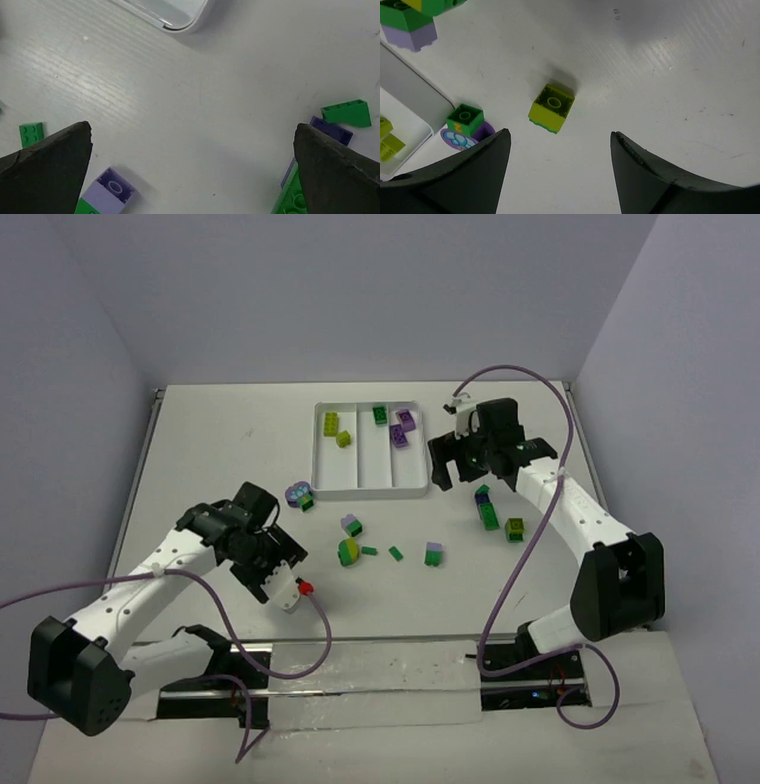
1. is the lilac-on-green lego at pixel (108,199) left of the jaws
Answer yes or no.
Yes
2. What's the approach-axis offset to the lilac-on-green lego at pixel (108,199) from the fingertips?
1.1 inches
